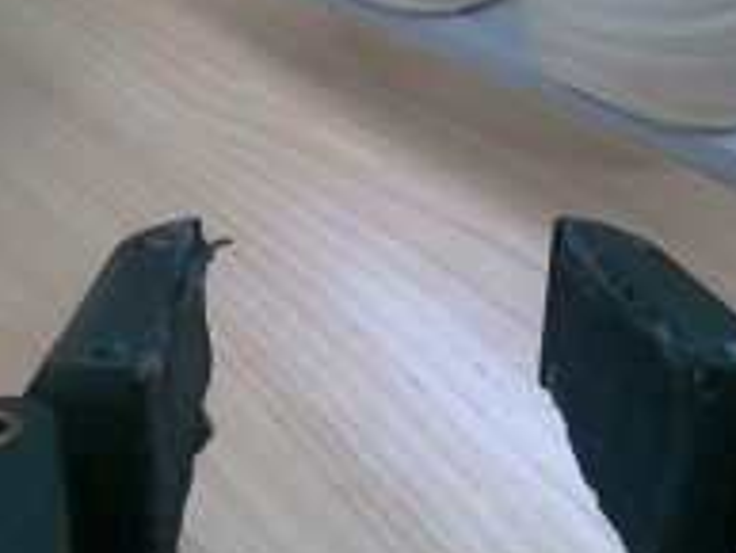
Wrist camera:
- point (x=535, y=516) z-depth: 196 millimeters
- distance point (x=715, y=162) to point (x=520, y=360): 77 millimeters
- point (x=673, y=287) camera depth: 86 millimeters
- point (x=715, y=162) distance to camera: 231 millimeters
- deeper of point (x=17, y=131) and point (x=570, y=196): point (x=17, y=131)
